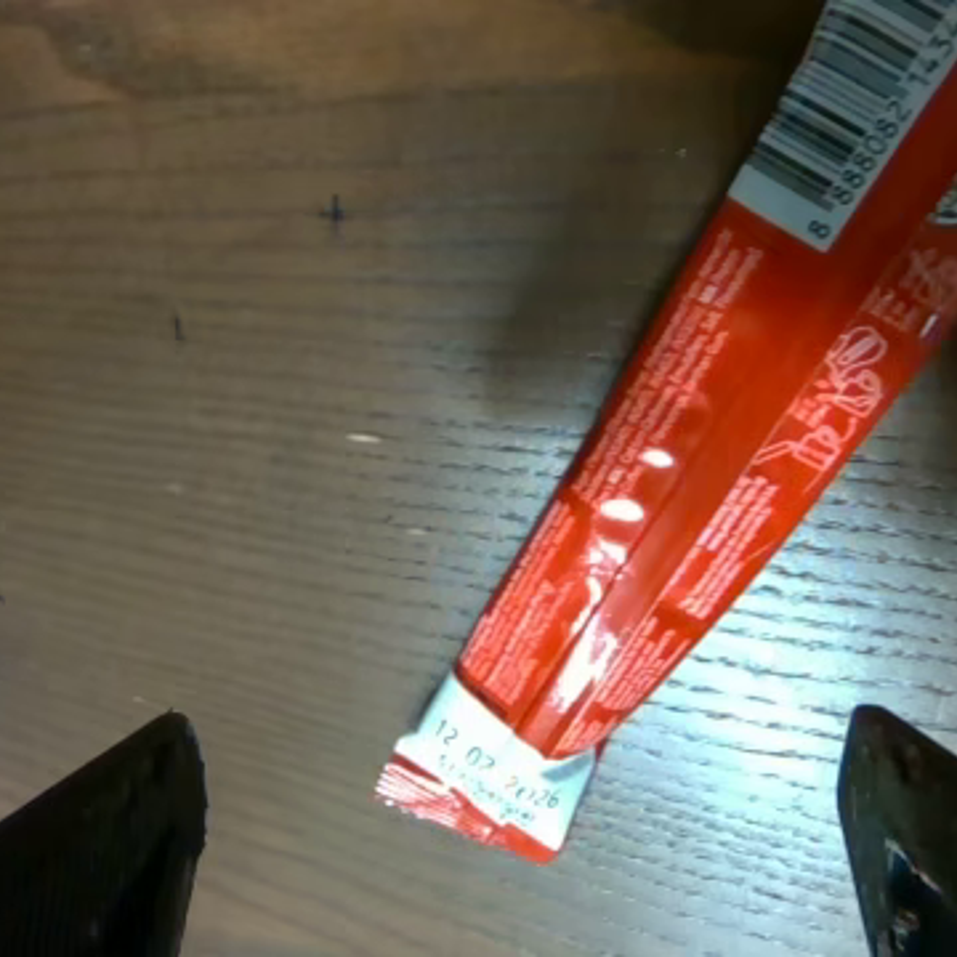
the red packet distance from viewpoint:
9 cm
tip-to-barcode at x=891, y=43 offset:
Right 4 cm / up 7 cm / forward 3 cm
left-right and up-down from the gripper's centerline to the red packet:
Right 5 cm / up 7 cm
